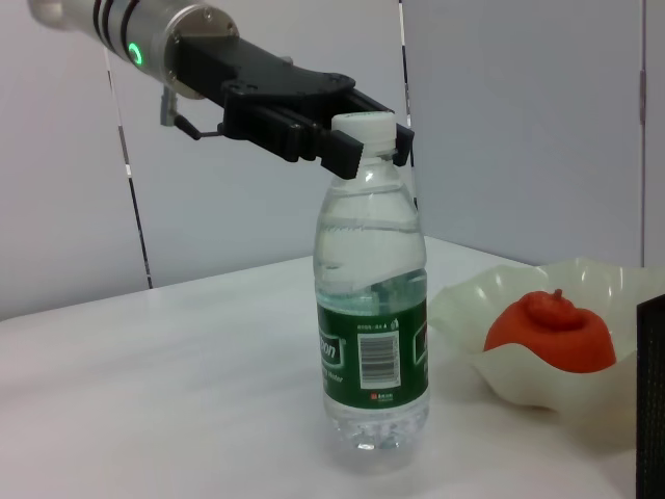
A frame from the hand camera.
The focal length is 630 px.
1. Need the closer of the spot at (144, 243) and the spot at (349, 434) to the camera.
the spot at (349, 434)
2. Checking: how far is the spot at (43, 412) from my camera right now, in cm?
50.2 cm
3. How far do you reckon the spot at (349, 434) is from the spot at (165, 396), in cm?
20.6 cm
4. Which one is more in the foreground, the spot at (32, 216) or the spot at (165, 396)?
the spot at (165, 396)
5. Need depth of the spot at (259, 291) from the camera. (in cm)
76.8 cm
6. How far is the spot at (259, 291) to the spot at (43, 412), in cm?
30.9 cm
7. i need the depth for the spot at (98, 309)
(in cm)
76.3 cm
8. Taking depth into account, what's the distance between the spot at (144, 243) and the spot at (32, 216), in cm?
13.7 cm
